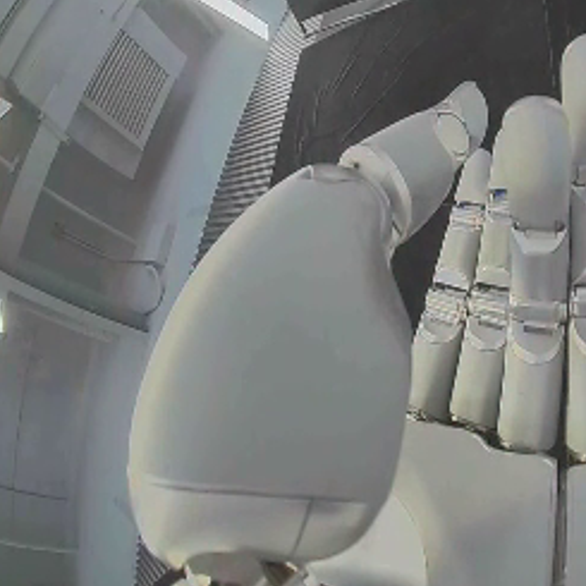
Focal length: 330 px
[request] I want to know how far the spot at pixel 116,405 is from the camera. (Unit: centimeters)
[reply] 147.7 centimeters
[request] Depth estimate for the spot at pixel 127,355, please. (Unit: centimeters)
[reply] 152.8 centimeters
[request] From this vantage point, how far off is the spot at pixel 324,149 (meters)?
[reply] 1.059 meters
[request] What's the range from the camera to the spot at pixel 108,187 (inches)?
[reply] 66.8 inches
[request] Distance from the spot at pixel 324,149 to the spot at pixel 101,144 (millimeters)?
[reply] 1331 millimeters
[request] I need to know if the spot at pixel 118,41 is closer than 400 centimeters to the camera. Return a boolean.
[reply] true
